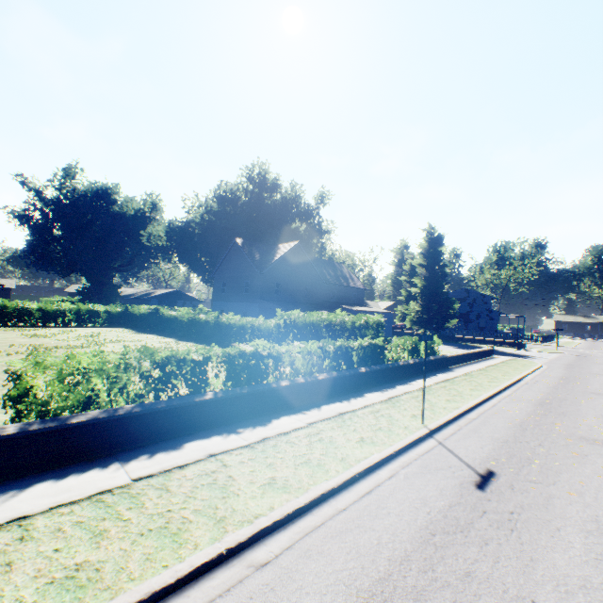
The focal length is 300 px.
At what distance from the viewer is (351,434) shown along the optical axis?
7090 millimetres

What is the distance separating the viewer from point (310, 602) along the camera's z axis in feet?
10.1

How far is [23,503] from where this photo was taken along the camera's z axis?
412cm

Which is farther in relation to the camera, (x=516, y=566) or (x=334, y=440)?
(x=334, y=440)

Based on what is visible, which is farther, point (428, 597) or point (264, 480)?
point (264, 480)

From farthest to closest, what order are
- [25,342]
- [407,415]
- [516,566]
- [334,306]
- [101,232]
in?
[101,232] → [334,306] → [25,342] → [407,415] → [516,566]

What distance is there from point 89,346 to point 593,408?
24.9m

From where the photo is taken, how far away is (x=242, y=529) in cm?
388

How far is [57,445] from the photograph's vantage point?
5.14 metres

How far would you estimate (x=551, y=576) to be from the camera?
354 cm

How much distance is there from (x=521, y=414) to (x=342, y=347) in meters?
6.19

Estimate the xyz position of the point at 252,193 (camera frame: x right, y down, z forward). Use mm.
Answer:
(-8806, -19579, 54719)

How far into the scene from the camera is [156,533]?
3713mm

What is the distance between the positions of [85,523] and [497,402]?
12374 millimetres

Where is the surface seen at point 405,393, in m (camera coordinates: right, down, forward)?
(3.88, 3.43, 11.25)

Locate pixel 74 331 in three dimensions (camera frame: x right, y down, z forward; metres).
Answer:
(-20.05, 2.63, 26.67)

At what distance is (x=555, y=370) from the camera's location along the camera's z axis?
19719 millimetres

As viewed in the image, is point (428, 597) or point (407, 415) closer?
point (428, 597)

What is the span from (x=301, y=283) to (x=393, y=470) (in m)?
32.1

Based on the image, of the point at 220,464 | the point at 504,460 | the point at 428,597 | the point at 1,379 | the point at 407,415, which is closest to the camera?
the point at 428,597

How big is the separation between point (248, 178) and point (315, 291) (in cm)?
2619

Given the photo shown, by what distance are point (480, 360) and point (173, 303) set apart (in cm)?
5590

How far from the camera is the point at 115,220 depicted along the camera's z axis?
2360 inches
